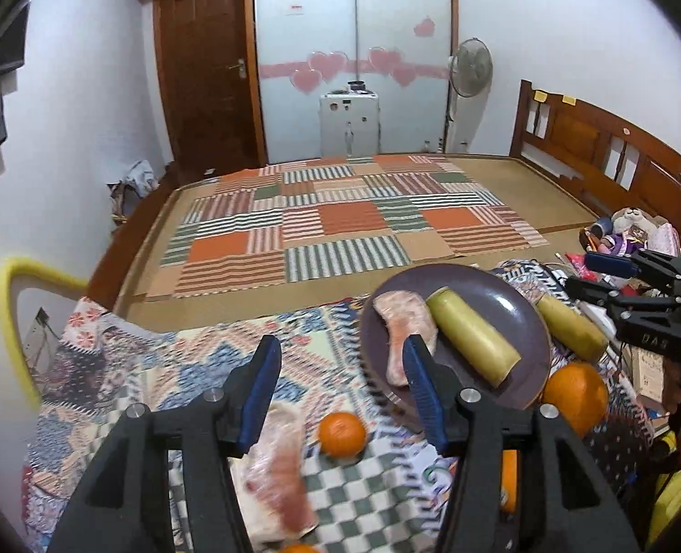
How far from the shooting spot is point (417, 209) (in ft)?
2.751

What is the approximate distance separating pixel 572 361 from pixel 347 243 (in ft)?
1.879

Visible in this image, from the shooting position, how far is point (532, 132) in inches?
46.11

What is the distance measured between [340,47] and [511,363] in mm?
2076

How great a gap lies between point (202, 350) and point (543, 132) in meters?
1.747

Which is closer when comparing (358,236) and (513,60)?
(358,236)

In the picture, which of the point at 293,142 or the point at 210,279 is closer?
the point at 210,279

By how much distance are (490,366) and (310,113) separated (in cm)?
200.6

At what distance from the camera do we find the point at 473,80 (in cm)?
127.8

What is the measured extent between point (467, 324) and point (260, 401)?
0.664ft

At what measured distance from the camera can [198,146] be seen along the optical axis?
2.169 meters

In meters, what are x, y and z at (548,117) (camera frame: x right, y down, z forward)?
(1.122, -0.851, 1.009)

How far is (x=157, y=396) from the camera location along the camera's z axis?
213mm

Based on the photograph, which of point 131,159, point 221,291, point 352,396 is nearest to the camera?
point 352,396

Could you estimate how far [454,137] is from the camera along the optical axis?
184.3cm

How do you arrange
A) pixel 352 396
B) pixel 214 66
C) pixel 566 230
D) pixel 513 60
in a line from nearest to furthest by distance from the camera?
pixel 352 396
pixel 566 230
pixel 513 60
pixel 214 66

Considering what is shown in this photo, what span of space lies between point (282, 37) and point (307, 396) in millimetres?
2062

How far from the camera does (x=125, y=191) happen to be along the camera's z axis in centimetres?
126.9

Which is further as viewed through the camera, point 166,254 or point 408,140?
point 408,140

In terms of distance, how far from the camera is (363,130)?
1.541 meters

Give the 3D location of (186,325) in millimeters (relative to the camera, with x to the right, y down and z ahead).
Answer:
(-324, 104, 519)

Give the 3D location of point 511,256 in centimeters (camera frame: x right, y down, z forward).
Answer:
(46.4, -5.2, 65.5)

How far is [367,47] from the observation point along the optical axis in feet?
4.795
